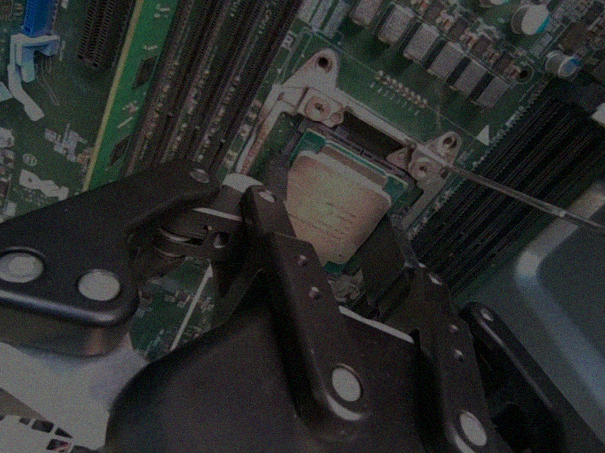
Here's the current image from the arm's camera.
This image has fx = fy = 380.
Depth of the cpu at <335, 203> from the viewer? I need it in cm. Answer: 14.7 cm.
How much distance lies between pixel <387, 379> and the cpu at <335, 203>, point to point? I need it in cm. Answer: 8.2 cm.
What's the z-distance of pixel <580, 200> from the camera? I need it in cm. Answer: 15.6 cm.
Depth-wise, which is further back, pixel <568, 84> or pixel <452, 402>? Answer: Pixel <568, 84>.
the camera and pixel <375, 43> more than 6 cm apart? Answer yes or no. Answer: Yes.
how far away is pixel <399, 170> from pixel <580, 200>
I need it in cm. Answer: 8.1 cm.
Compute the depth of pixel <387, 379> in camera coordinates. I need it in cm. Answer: 7.5 cm.
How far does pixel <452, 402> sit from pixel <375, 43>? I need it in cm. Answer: 10.8 cm.
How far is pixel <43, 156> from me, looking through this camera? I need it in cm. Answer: 14.5 cm.
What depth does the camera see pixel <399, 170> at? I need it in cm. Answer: 14.5 cm.
